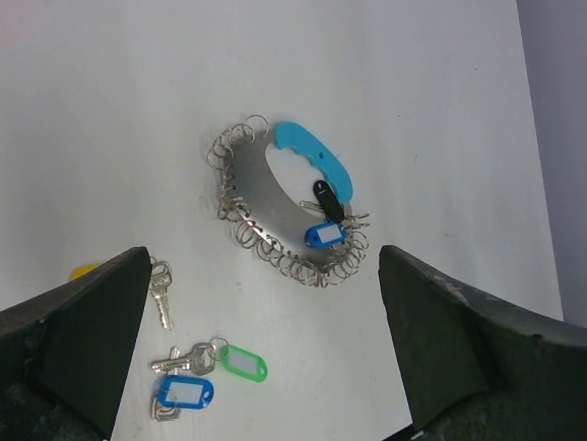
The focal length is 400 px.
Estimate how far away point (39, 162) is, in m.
0.27
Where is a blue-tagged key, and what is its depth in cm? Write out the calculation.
Location: (184, 392)
Edge pixels: (184, 408), (187, 376)
Size in pixels = sqrt((187 - 184)**2 + (408 - 376)**2) = 32 px
Actual size ~ 2.4 cm
Depth = focal length * actual size / size in pixels = 400 * 2.4 / 32 = 30.0 cm
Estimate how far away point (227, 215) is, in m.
0.35
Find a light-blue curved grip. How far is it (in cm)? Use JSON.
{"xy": [289, 135], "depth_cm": 38.9}
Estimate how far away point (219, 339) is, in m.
0.33
